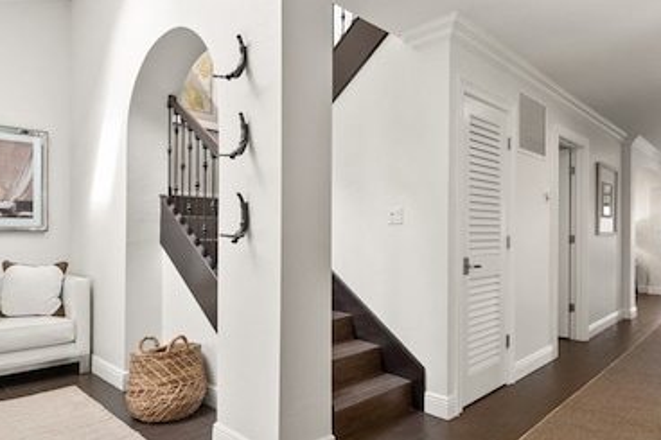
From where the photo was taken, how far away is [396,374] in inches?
123

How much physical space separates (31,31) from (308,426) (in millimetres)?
4212

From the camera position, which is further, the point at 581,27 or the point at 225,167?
the point at 581,27

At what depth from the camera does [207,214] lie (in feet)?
12.1

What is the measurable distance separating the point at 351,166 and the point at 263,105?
1.28 meters

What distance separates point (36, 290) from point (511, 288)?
367 centimetres

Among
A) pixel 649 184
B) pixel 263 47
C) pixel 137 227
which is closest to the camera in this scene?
pixel 263 47

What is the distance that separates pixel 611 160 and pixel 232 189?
5404 mm

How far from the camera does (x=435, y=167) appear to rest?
2970 millimetres

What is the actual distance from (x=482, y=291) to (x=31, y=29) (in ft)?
14.5

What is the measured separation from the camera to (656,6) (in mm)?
2732

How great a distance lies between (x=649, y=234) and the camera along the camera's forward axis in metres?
8.81

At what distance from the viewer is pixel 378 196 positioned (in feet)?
10.7

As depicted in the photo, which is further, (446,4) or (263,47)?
(446,4)

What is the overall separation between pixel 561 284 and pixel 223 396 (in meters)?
4.06

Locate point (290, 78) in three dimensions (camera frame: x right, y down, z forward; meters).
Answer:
(-0.19, -0.64, 2.17)

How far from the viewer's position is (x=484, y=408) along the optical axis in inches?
121

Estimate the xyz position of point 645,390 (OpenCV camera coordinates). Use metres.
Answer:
(2.24, 1.22, 3.43)

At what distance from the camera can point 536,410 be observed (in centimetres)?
304

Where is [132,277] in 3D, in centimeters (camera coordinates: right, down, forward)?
(-141, 41, 333)

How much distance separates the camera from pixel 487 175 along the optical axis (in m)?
3.34

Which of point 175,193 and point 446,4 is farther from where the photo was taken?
point 175,193

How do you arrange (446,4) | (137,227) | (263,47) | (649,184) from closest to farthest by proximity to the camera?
(263,47)
(446,4)
(137,227)
(649,184)
